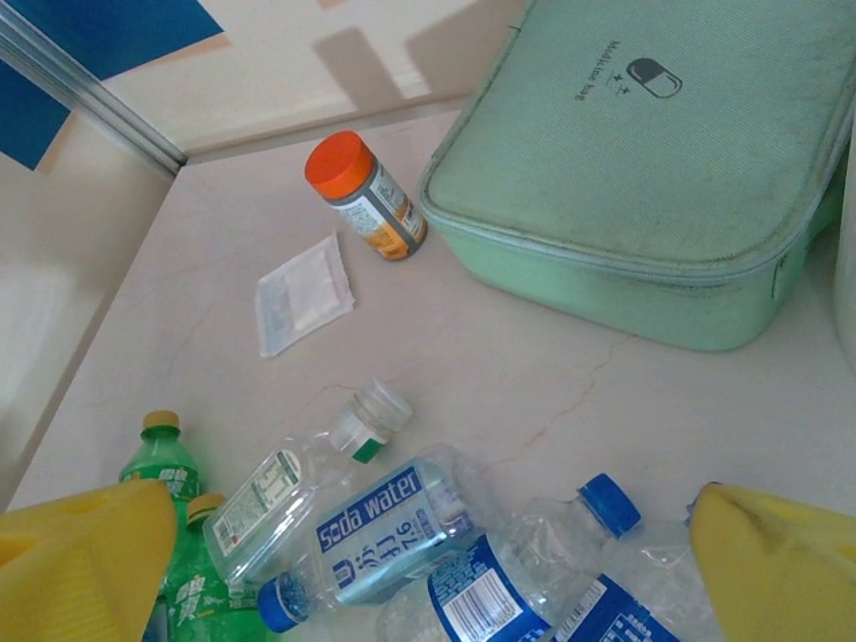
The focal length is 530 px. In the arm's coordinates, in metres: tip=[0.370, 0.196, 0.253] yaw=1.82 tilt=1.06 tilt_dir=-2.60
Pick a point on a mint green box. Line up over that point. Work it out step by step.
Mint green box: pixel (656, 174)
Going straight down, the gripper lands at: (616, 579)
Error right in the picture: about 0.059 m
Error up in the picture: about 0.188 m
Picture right, in the arm's axes = (cos(yaw), sin(yaw)) = (cos(1.82), sin(1.82)) = (-0.247, 0.969)
Picture up, in the arm's axes = (-sin(yaw), cos(yaw)) = (-0.969, -0.247)
Move = error right * picture right + error up * picture up = 0.059 * (-0.247, 0.969) + 0.188 * (-0.969, -0.247) = (-0.197, 0.011) m
Goal = tip + move = (0.370, 0.196) + (-0.197, 0.011) = (0.173, 0.207) m
Distance to move = sqrt((-0.197)^2 + 0.011^2) = 0.197 m
Lined up before the move (within 0.02 m)? 0.197 >= 0.02, so no
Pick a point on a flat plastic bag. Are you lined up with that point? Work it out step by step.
Flat plastic bag: pixel (305, 292)
Going straight down, the gripper lands at: (616, 579)
Error right in the picture: about -0.249 m
Error up in the picture: about 0.253 m
Picture right, in the arm's axes = (cos(yaw), sin(yaw)) = (cos(1.82), sin(1.82)) = (-0.247, 0.969)
Picture up, in the arm's axes = (-sin(yaw), cos(yaw)) = (-0.969, -0.247)
Move = error right * picture right + error up * picture up = -0.249 * (-0.247, 0.969) + 0.253 * (-0.969, -0.247) = (-0.184, -0.304) m
Goal = tip + move = (0.370, 0.196) + (-0.184, -0.304) = (0.186, -0.108) m
Distance to move = sqrt((-0.184)^2 + (-0.304)^2) = 0.355 m
Lined up (within 0.02 m)? 0.355 >= 0.02, so no
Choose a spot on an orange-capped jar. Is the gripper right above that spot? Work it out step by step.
Orange-capped jar: pixel (364, 195)
Going straight down, the gripper lands at: (616, 579)
Error right in the picture: about -0.133 m
Error up in the picture: about 0.260 m
Picture right, in the arm's axes = (cos(yaw), sin(yaw)) = (cos(1.82), sin(1.82)) = (-0.247, 0.969)
Picture up, in the arm's axes = (-sin(yaw), cos(yaw)) = (-0.969, -0.247)
Move = error right * picture right + error up * picture up = -0.133 * (-0.247, 0.969) + 0.260 * (-0.969, -0.247) = (-0.219, -0.193) m
Goal = tip + move = (0.370, 0.196) + (-0.219, -0.193) = (0.151, 0.003) m
Distance to move = sqrt((-0.219)^2 + (-0.193)^2) = 0.292 m
Lined up (within 0.02 m)? 0.292 >= 0.02, so no
